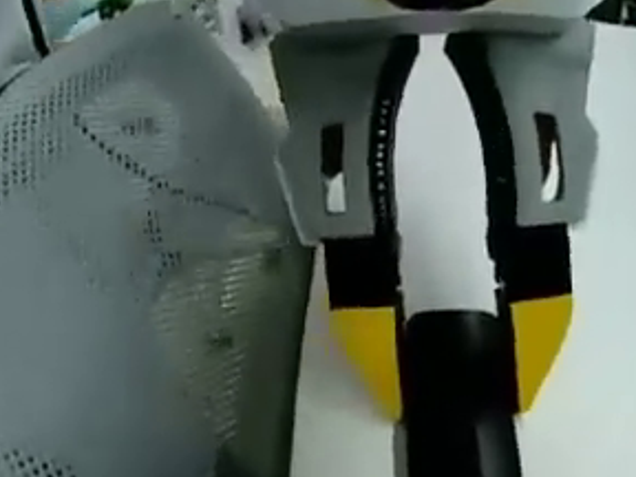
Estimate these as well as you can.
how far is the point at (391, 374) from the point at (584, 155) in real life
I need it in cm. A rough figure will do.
10cm.
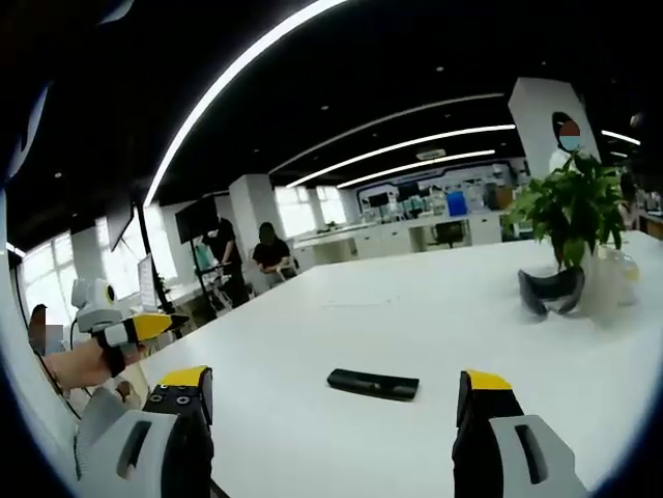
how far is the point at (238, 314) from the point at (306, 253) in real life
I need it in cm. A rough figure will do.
239cm.
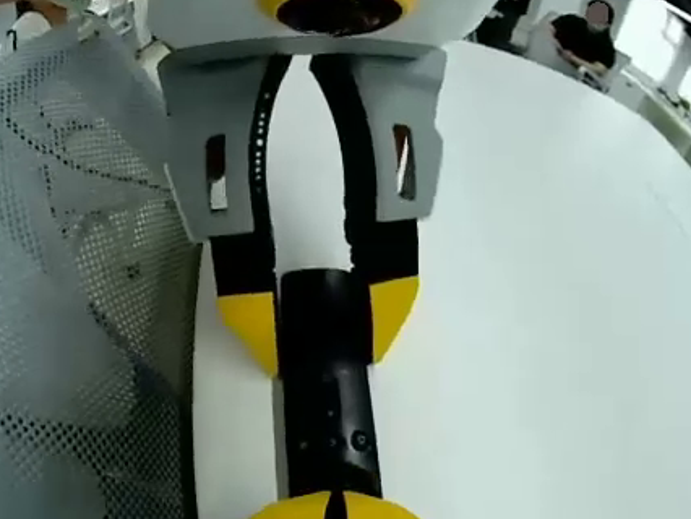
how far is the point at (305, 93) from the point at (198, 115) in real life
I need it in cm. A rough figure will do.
26cm.
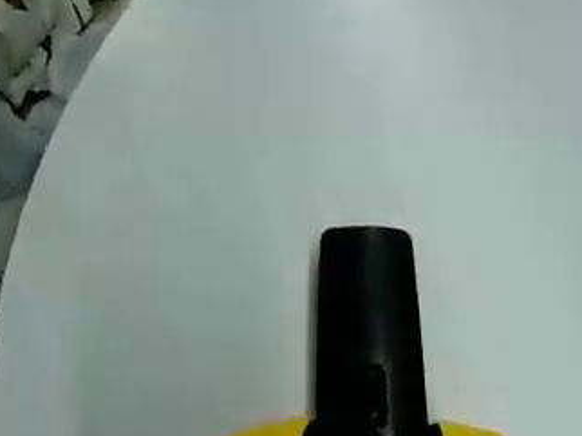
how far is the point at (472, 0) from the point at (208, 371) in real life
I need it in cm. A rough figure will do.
36cm.
